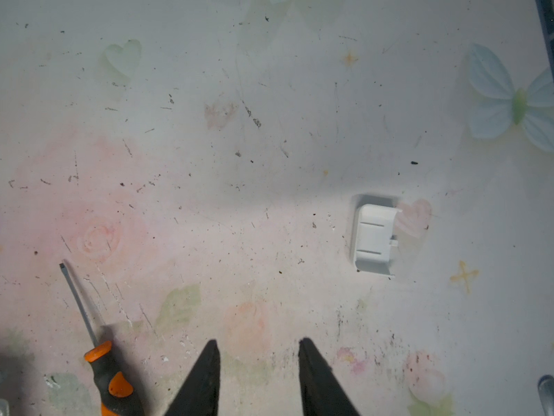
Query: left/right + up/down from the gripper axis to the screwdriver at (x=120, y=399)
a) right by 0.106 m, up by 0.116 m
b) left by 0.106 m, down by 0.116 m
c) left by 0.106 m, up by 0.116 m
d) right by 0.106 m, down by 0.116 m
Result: b
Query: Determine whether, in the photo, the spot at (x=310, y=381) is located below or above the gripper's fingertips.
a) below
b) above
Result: a
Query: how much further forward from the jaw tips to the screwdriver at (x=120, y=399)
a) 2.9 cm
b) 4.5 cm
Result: b
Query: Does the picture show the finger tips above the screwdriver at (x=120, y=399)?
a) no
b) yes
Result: b
